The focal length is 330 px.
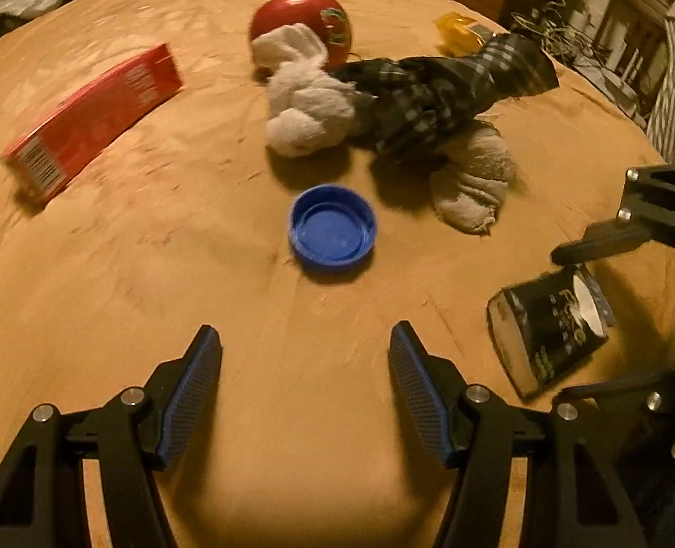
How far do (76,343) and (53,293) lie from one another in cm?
3.1

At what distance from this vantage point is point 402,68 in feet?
0.451

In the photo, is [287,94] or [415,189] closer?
[287,94]

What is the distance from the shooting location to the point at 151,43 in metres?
0.247

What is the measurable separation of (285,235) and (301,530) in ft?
0.386

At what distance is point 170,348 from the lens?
0.355 feet

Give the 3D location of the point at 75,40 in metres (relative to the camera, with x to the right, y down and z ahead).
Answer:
(-0.382, -0.343, 0.272)

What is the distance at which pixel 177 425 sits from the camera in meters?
0.070

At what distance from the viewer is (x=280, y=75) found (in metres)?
0.144

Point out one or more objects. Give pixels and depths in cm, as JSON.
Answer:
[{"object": "tan bed cover", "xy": [36, 304], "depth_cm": 10.2}, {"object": "red box", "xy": [95, 117], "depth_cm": 13.5}, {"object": "blue bottle cap", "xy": [333, 233], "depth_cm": 14.2}, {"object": "red ball", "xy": [304, 23], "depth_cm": 15.9}]

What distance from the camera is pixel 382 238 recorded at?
147mm

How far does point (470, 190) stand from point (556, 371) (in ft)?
0.316

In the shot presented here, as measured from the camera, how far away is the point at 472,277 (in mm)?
144

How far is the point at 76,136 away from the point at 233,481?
0.189 meters

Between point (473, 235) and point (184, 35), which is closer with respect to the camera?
point (473, 235)

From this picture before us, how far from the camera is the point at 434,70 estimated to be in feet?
0.432

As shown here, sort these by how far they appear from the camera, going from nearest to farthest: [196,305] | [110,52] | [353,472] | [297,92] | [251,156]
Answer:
[353,472]
[196,305]
[297,92]
[251,156]
[110,52]

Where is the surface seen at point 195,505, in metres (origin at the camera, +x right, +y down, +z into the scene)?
(-0.045, 0.080, 0.082)
